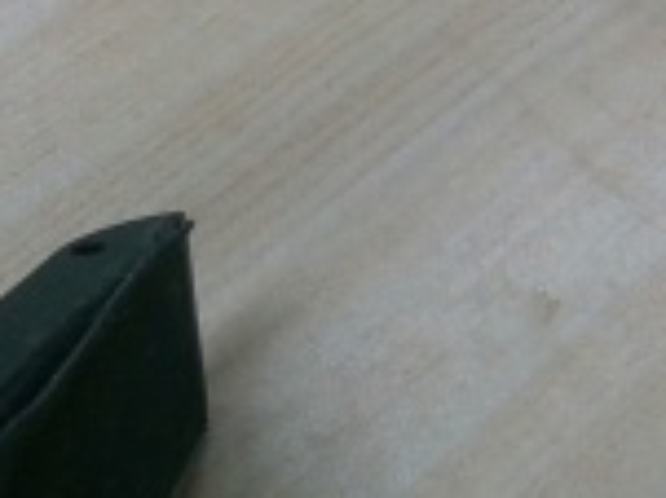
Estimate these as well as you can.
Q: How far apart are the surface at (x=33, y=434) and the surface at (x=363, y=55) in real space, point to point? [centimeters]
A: About 7.5 cm.
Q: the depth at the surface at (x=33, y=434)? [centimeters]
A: Close to 6.9 cm.
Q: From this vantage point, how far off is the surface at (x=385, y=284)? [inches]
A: The camera is 4.5 in from the surface at (x=385, y=284).
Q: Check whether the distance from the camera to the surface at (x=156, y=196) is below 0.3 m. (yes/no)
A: yes
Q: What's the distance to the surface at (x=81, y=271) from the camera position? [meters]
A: Depth: 0.084 m.
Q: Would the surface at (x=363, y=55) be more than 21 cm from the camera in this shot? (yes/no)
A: no
